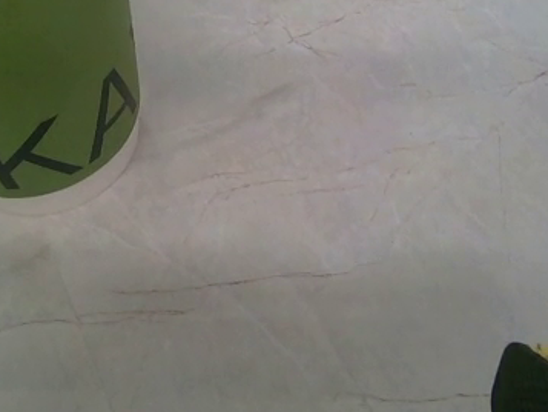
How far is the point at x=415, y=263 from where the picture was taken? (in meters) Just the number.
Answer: 0.173
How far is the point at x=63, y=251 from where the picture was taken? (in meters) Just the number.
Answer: 0.173
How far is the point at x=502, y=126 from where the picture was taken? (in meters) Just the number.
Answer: 0.199
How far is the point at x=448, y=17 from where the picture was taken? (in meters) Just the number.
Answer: 0.225
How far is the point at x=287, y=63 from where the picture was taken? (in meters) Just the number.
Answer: 0.213
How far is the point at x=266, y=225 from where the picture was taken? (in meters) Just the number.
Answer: 0.179
